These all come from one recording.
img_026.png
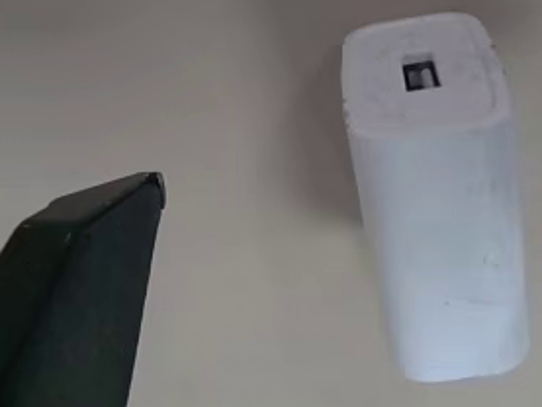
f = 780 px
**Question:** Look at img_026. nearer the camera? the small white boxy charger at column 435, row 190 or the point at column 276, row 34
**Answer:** small white boxy charger at column 435, row 190

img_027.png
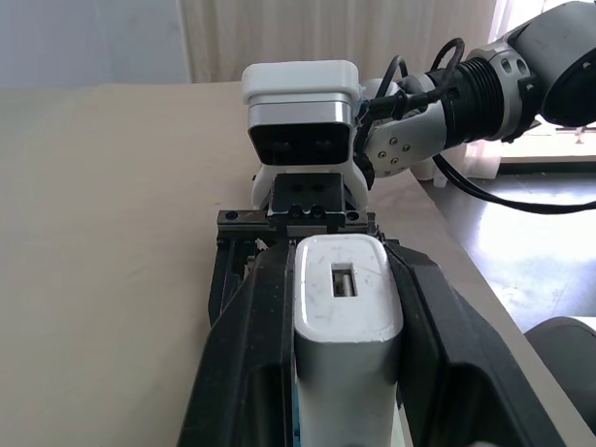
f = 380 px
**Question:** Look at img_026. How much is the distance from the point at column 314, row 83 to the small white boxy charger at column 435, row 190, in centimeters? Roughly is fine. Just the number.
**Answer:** 3

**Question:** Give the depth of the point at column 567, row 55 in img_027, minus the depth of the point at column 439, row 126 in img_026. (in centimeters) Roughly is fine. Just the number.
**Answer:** 14

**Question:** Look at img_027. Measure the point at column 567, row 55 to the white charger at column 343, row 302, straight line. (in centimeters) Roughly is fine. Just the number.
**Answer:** 26

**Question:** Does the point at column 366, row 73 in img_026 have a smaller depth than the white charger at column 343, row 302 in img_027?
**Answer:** no

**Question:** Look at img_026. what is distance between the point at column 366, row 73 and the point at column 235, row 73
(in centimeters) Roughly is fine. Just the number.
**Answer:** 3

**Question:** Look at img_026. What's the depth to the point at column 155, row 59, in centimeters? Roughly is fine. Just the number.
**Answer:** 12

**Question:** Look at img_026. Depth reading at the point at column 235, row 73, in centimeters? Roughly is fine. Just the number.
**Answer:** 12

